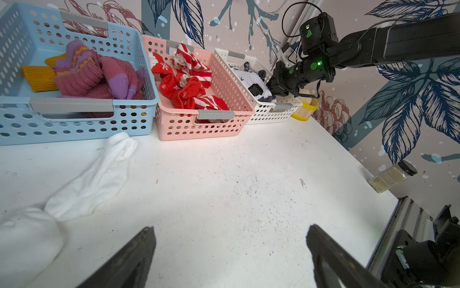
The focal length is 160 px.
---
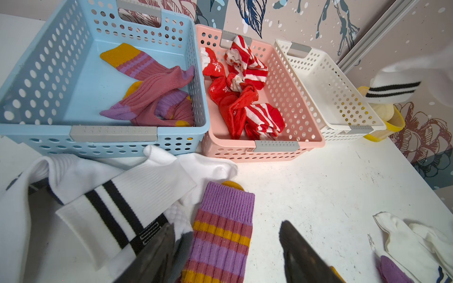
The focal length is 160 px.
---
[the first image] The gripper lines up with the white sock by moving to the left.
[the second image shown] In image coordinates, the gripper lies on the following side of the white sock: right.
